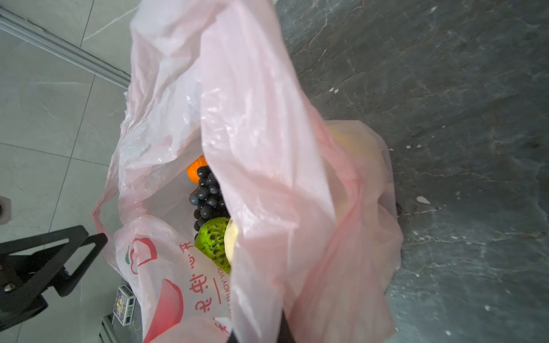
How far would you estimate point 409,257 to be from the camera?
0.539 feet

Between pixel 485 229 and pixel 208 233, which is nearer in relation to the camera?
pixel 485 229

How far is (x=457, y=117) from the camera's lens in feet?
0.534

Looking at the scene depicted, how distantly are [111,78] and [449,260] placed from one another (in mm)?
894

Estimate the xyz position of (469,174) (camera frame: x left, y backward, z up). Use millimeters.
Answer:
(-164, -151, -2)

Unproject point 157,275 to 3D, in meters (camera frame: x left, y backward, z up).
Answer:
(0.109, -0.200, -0.101)

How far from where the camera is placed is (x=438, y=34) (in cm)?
18.3

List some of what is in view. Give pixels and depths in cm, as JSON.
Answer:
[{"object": "green lumpy ball", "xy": [214, 237], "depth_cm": 24.3}]

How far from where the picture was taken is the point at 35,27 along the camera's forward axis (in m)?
0.511

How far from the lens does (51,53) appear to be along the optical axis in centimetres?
55.2

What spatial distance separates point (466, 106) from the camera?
0.161 meters

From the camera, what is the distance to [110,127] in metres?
0.650

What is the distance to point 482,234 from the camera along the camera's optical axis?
14.1cm

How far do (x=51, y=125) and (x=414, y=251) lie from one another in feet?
2.789

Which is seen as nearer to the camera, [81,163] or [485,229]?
[485,229]

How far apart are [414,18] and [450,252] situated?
214mm

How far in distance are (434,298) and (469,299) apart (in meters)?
0.020
